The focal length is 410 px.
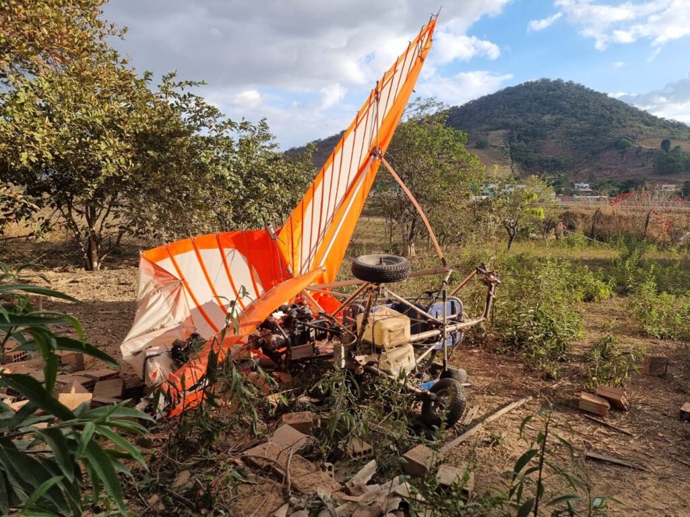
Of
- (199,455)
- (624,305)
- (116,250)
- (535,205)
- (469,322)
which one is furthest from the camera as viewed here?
(535,205)

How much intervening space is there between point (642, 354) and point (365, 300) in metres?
3.42

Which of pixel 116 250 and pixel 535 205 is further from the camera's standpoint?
pixel 535 205

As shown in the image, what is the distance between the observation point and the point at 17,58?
239 inches

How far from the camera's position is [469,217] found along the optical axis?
41.1 feet

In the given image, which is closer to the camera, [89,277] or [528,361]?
[528,361]

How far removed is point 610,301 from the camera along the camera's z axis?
748 centimetres

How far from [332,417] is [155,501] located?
1.13 metres

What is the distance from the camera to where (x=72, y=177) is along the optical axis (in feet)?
24.9

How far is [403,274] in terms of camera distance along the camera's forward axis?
329 centimetres

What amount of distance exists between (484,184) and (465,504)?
456 inches

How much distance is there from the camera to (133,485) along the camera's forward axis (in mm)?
2389

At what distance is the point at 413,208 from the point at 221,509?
416 inches

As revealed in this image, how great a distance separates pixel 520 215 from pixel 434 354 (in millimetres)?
8866

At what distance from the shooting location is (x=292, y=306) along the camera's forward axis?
4.16m

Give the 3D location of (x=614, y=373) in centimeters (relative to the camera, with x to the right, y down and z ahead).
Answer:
(285, 122, 434)

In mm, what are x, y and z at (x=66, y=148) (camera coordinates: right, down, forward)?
(-4206, -1663, 6188)

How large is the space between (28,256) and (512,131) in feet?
228

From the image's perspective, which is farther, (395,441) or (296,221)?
(296,221)

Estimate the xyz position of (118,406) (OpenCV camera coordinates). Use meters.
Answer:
(-0.63, 0.41, 1.14)

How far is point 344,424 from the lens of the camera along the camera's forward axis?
296cm

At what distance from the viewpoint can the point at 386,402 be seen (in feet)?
11.5

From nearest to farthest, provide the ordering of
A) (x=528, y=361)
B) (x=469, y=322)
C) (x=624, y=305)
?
(x=469, y=322), (x=528, y=361), (x=624, y=305)
